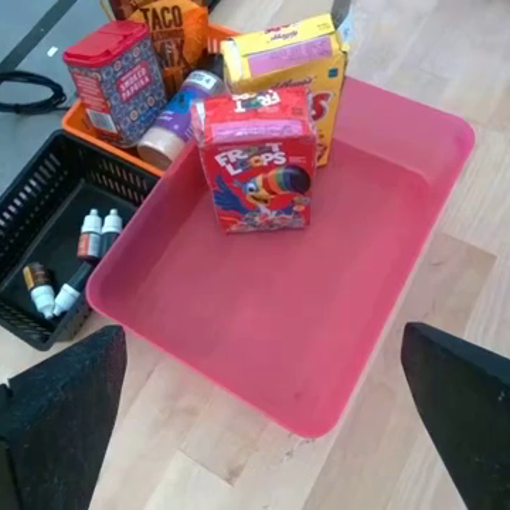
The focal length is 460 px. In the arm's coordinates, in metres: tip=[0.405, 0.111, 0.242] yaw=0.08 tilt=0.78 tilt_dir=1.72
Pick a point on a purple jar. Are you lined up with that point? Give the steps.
Purple jar: at (172, 121)
Where the gripper would land if it went straight down: (257, 427)
Error right in the picture ≈ -0.062 m
Error up in the picture ≈ 0.233 m
Picture right, in the arm's axes = (cos(yaw), sin(yaw)) = (cos(0.08), sin(0.08)) = (0.997, 0.080)
Picture up, in the arm's axes = (-sin(yaw), cos(yaw)) = (-0.080, 0.997)
Move = error right · picture right + error up · picture up = -0.062 · (0.997, 0.080) + 0.233 · (-0.080, 0.997) = (-0.080, 0.227) m
Goal = tip + move = (0.405, 0.111) + (-0.080, 0.227) = (0.325, 0.338) m
Distance to move = √((-0.080)² + 0.227²) = 0.241 m
Lined up (within 0.02 m)? 0.241 ≥ 0.02, so no
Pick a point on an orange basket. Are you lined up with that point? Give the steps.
Orange basket: at (136, 157)
Where the gripper would land if it went straight down: (257, 427)
Error right in the picture ≈ -0.087 m
Error up in the picture ≈ 0.194 m
Picture right, in the arm's axes = (cos(yaw), sin(yaw)) = (cos(0.08), sin(0.08)) = (0.997, 0.080)
Picture up, in the arm's axes = (-sin(yaw), cos(yaw)) = (-0.080, 0.997)
Move = error right · picture right + error up · picture up = -0.087 · (0.997, 0.080) + 0.194 · (-0.080, 0.997) = (-0.102, 0.186) m
Goal = tip + move = (0.405, 0.111) + (-0.102, 0.186) = (0.303, 0.297) m
Distance to move = √((-0.102)² + 0.186²) = 0.212 m
Lined up (within 0.02 m)? 0.212 ≥ 0.02, so no
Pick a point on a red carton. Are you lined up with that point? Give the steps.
Red carton: at (255, 156)
Where the gripper would land if it went straight down: (257, 427)
Error right in the picture ≈ 0.004 m
Error up in the picture ≈ 0.149 m
Picture right, in the arm's axes = (cos(yaw), sin(yaw)) = (cos(0.08), sin(0.08)) = (0.997, 0.080)
Picture up, in the arm's axes = (-sin(yaw), cos(yaw)) = (-0.080, 0.997)
Move = error right · picture right + error up · picture up = 0.004 · (0.997, 0.080) + 0.149 · (-0.080, 0.997) = (-0.008, 0.149) m
Goal = tip + move = (0.405, 0.111) + (-0.008, 0.149) = (0.397, 0.260) m
Distance to move = √((-0.008)² + 0.149²) = 0.149 m
Lined up (within 0.02 m)? 0.149 ≥ 0.02, so no
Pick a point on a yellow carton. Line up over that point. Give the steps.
Yellow carton: at (292, 71)
Where the gripper would land if it went straight down: (257, 427)
Error right in the picture ≈ 0.030 m
Error up in the picture ≈ 0.205 m
Picture right, in the arm's axes = (cos(yaw), sin(yaw)) = (cos(0.08), sin(0.08)) = (0.997, 0.080)
Picture up, in the arm's axes = (-sin(yaw), cos(yaw)) = (-0.080, 0.997)
Move = error right · picture right + error up · picture up = 0.030 · (0.997, 0.080) + 0.205 · (-0.080, 0.997) = (0.014, 0.207) m
Goal = tip + move = (0.405, 0.111) + (0.014, 0.207) = (0.419, 0.318) m
Distance to move = √(0.014² + 0.207²) = 0.207 m
Lined up to begin with (within 0.02 m)? 0.207 ≥ 0.02, so no
